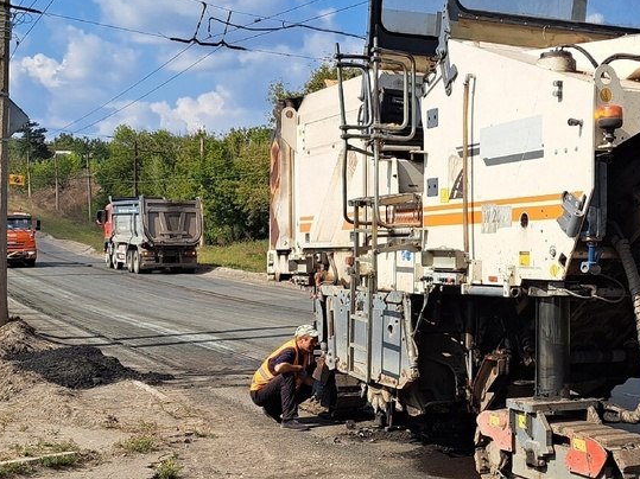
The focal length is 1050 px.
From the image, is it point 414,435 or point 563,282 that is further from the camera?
point 414,435

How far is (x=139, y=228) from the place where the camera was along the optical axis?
40.4 metres

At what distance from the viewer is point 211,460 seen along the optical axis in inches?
320

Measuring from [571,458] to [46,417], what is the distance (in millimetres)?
5833

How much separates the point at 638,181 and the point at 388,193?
2.68 meters

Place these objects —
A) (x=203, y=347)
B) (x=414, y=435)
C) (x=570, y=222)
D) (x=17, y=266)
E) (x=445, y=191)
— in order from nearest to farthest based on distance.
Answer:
(x=570, y=222), (x=445, y=191), (x=414, y=435), (x=203, y=347), (x=17, y=266)

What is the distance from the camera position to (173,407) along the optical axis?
1058cm

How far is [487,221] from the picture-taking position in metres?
6.48

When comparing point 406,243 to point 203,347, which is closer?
point 406,243

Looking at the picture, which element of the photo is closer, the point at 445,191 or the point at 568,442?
the point at 568,442

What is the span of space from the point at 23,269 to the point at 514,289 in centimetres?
3975

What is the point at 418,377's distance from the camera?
7726 millimetres

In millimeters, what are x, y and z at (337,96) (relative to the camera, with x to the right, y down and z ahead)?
(170, -1234, 9271)

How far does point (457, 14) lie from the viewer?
731cm

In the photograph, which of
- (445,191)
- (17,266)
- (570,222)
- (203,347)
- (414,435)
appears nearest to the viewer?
(570,222)

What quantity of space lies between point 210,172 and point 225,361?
4039 centimetres

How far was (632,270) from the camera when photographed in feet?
18.4

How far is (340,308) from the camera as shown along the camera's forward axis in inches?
362

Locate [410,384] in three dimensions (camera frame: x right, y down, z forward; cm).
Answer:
(67, 108, 776)

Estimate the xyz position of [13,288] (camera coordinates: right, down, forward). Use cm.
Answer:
(-876, 148, 3188)

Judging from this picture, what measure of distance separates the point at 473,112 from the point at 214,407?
527 cm

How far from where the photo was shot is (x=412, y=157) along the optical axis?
8008 mm

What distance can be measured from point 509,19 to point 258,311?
16.0m
